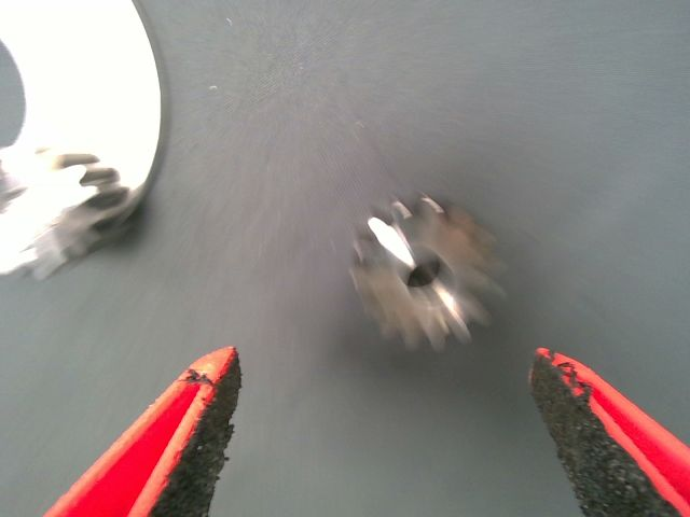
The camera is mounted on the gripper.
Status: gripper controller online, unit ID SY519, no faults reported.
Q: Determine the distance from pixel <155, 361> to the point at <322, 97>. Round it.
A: 14cm.
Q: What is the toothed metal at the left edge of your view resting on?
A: It appears to be resting on the round white object.
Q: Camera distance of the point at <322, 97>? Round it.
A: 16cm.
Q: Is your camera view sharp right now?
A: No, the view is blurry, with the metal parts looking smeared.
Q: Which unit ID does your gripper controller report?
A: The gripper controller reports unit ID SY519.
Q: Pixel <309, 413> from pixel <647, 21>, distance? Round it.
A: 22cm.
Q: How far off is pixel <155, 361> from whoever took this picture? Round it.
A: 19cm.
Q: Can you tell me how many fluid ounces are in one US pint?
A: There are 16 US fluid ounces in one US pint.
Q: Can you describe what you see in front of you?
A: A shiny metal gear with a hole in its center sits on a plain dark grey surface. At the upper left, part of a round white object is visible with more toothed metal on it. My two red gripper fingers with dark, worn pads reach in from the bottom corners.
